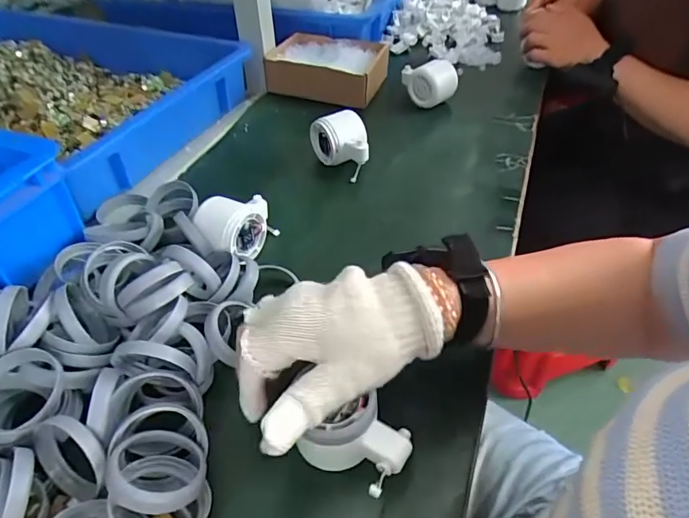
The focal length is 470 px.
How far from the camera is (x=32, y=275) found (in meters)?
0.42

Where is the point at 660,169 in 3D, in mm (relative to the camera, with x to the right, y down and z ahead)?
(531, -150, 786)

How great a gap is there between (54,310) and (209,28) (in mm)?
726

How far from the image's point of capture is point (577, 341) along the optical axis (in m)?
0.34

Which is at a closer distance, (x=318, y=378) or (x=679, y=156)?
(x=318, y=378)

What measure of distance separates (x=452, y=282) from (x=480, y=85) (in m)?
0.65

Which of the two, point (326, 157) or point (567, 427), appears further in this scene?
point (567, 427)

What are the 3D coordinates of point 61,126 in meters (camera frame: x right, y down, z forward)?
(-0.374, -0.175, 0.618)

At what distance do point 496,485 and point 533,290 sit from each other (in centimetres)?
24.2

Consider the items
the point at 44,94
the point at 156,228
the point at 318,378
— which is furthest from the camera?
the point at 44,94

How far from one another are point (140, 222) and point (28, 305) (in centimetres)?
13.7

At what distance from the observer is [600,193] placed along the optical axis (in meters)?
0.81

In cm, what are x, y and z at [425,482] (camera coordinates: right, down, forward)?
(5.4, 14.7, 30.7)

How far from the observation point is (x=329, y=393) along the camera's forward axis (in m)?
0.28

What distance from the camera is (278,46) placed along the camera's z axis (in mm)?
756

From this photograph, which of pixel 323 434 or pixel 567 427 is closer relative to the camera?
pixel 323 434

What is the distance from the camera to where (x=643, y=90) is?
713mm

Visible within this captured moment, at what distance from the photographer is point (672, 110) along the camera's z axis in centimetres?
71.4

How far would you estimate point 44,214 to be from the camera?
16.77 inches

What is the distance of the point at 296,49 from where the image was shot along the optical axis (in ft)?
2.56

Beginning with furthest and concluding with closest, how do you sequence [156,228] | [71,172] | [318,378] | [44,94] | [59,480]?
[44,94] → [156,228] → [71,172] → [59,480] → [318,378]

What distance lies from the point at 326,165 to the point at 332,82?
0.617 feet

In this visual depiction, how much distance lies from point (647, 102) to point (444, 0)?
1.869 feet
